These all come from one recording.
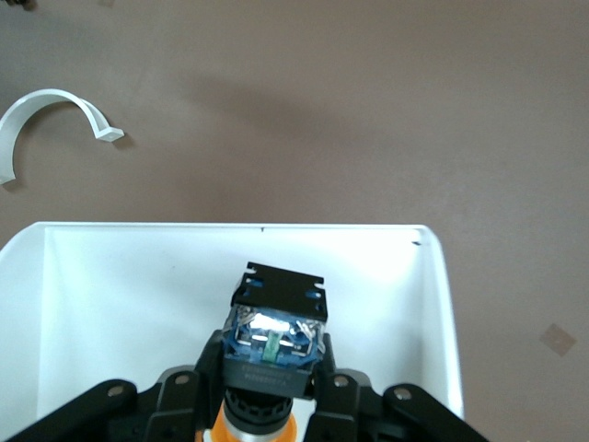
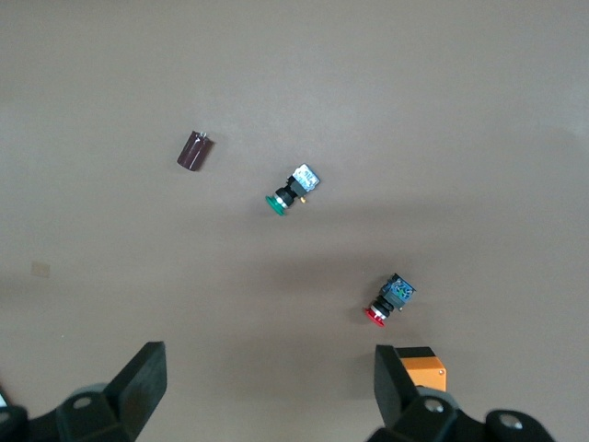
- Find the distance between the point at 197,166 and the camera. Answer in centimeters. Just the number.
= 51.8
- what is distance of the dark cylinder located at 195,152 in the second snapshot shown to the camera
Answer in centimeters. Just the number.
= 50.4
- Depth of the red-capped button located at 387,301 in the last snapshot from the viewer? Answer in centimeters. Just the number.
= 53.5
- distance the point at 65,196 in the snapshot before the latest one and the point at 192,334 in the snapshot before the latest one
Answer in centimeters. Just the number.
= 32.2
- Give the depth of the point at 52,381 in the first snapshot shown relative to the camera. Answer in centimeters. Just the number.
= 26.4
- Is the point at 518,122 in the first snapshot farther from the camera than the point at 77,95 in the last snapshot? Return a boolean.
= false
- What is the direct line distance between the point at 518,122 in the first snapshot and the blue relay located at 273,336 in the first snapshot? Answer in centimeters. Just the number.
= 40.4
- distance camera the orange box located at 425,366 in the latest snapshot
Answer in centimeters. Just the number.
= 51.6
